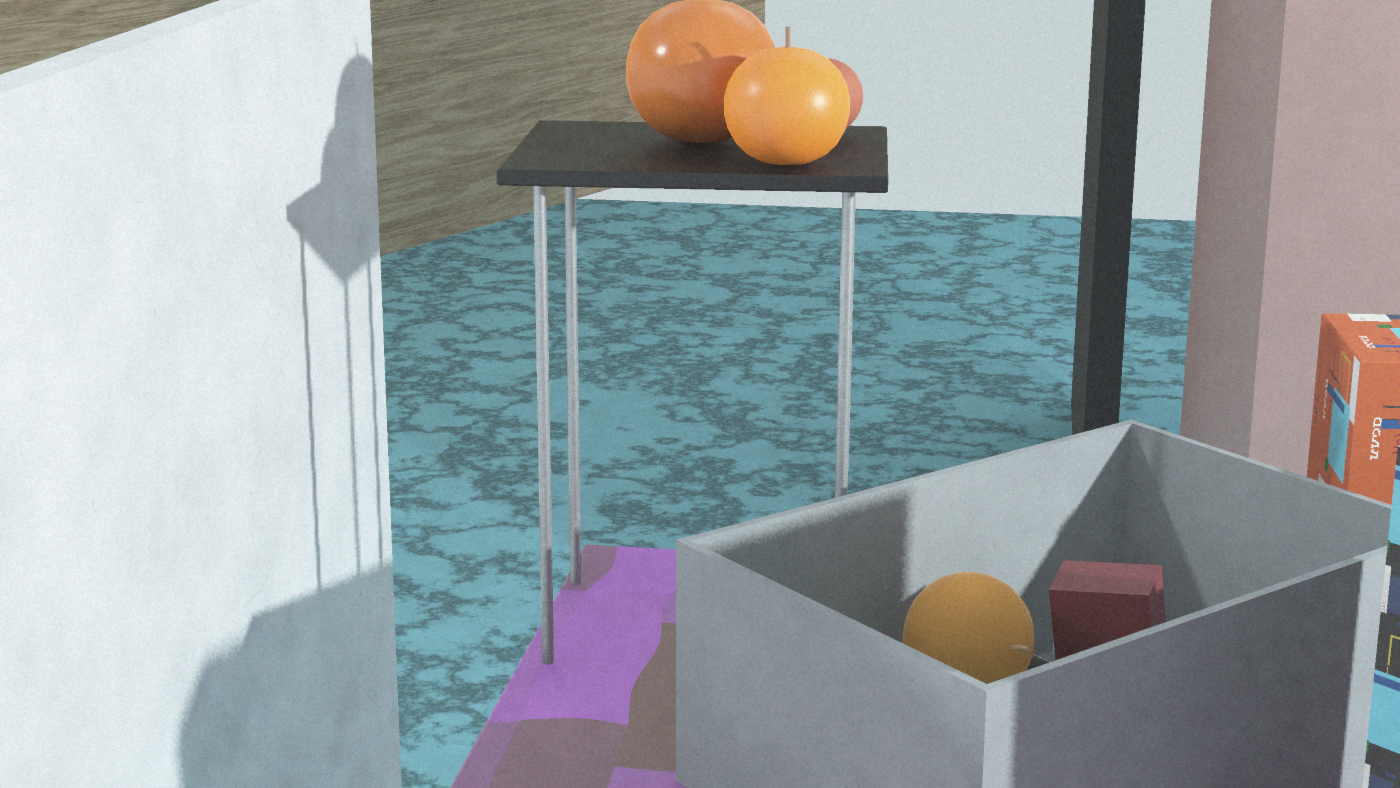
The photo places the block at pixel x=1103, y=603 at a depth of 1013 mm.
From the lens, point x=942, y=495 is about 1077 mm away.
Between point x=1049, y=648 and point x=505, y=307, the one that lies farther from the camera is point x=505, y=307.
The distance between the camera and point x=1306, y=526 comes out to 1070 mm.
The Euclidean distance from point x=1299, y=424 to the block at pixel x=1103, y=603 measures 1133 mm.
